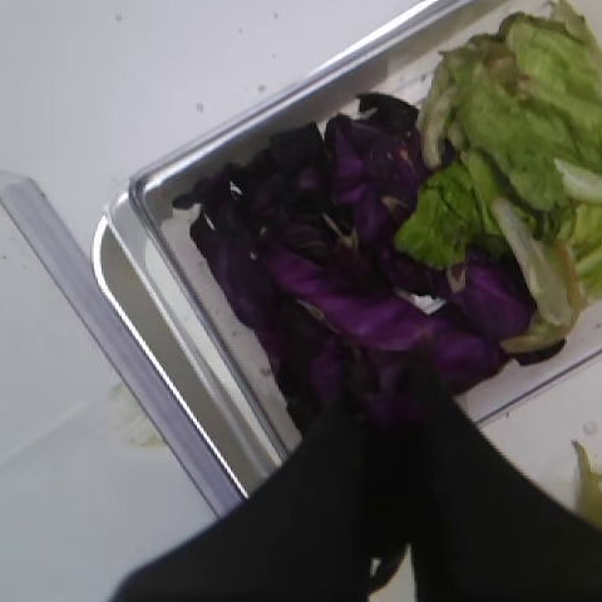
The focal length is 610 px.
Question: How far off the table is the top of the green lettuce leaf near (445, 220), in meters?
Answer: It reaches 0.036 metres.

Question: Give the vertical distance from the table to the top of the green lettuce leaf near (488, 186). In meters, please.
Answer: Its top is 0.024 metres up.

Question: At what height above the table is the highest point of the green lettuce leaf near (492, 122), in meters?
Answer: Its top is 0.030 metres up.

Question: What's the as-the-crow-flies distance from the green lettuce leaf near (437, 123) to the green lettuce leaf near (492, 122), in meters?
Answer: Straight line: 0.021 metres.

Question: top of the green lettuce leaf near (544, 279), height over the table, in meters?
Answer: Its top is 0.036 metres up.

